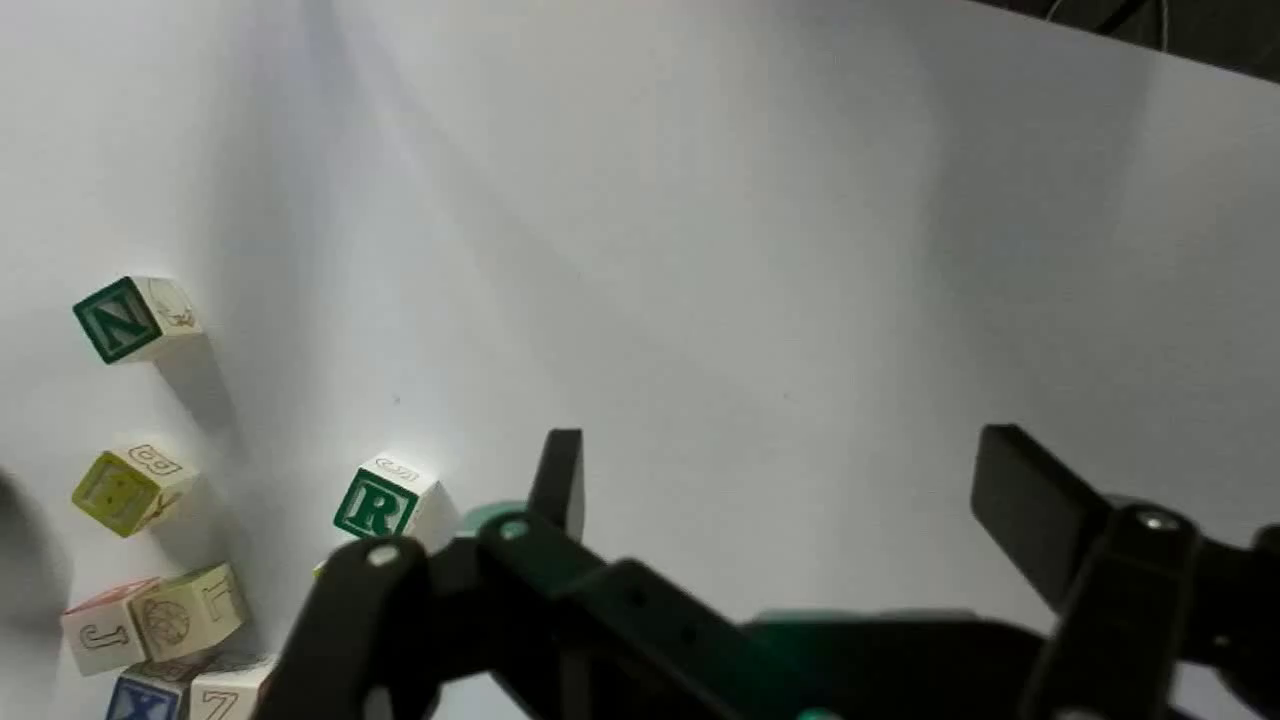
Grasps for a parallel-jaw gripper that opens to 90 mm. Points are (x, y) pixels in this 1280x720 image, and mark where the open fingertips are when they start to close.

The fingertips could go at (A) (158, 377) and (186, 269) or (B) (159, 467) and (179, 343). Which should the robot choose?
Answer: A

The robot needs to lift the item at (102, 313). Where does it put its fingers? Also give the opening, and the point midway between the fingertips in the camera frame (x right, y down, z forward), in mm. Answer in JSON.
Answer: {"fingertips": [[148, 382], [167, 254]], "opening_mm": 60, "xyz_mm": [-225, -21, 339]}

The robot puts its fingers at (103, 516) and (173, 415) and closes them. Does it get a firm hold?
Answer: Yes

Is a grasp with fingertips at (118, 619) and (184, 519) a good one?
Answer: No

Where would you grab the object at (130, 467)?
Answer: [[107, 444], [203, 514]]

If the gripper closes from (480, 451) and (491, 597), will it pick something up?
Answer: No

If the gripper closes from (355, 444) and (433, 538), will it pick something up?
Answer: Yes

